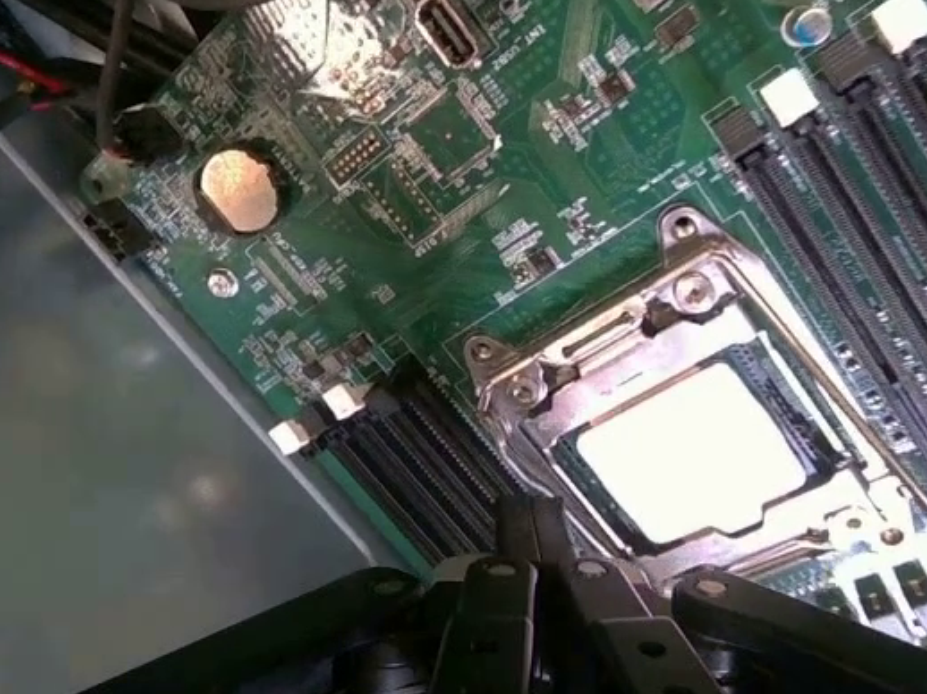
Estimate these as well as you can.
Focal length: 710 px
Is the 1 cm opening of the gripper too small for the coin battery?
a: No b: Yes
b: Yes
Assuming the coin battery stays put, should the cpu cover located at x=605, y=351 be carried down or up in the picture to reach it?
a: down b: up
b: up
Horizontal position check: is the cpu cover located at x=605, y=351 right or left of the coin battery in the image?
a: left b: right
b: right
